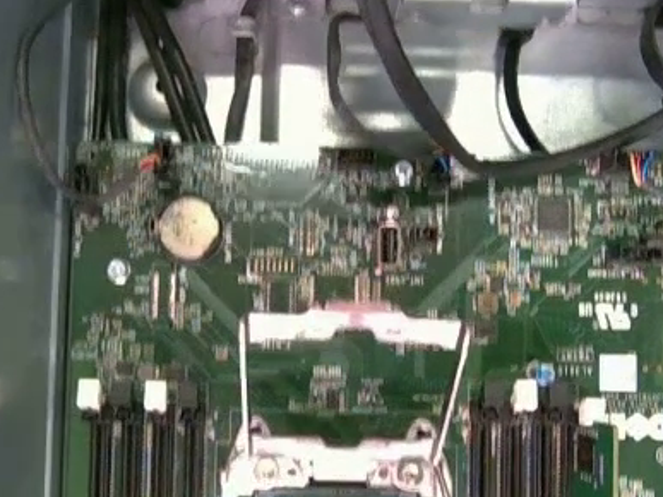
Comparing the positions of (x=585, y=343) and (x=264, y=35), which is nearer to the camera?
(x=585, y=343)

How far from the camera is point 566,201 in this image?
23.7 centimetres

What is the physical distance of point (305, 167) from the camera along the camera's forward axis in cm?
23.5

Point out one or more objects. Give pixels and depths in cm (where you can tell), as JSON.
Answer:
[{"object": "green motherboard", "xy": [576, 266], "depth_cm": 23.4}, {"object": "thin wire lever", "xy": [447, 407]}, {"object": "hinged silver load plate", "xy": [353, 333]}]

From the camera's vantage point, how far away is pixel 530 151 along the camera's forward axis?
0.253 m

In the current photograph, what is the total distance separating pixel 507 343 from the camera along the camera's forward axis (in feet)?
0.751

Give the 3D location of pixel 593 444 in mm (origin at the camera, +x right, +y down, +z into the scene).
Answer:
(80, 60, 204)

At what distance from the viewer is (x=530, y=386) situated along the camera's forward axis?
0.209 metres

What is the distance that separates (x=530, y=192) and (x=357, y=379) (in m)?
0.087

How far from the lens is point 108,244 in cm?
22.8

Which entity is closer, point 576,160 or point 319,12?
point 576,160

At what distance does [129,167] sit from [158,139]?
0.023 m

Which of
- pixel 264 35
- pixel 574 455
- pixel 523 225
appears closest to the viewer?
pixel 574 455

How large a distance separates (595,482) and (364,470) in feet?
0.233

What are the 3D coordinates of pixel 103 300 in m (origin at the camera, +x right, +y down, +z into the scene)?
(-0.076, 0.018, 0.225)

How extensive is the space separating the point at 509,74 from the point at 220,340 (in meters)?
0.138

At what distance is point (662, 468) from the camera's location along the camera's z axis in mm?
225

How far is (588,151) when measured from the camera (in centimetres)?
23.0
